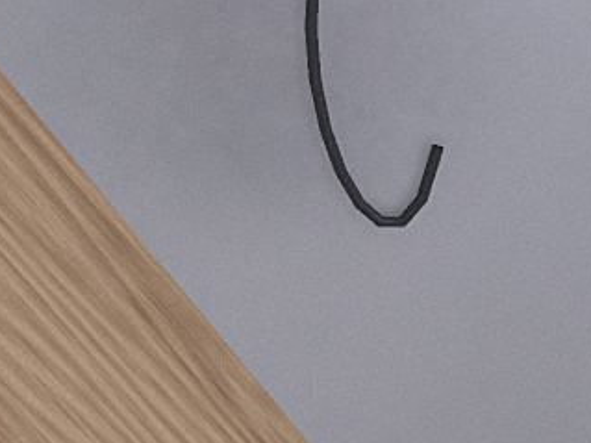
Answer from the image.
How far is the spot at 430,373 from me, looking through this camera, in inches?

12.2

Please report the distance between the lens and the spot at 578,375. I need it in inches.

12.2

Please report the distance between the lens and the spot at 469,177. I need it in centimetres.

28.9

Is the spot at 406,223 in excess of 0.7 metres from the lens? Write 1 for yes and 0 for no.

0

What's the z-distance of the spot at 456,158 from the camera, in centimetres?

28.7

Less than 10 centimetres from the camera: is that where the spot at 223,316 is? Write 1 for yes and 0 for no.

0

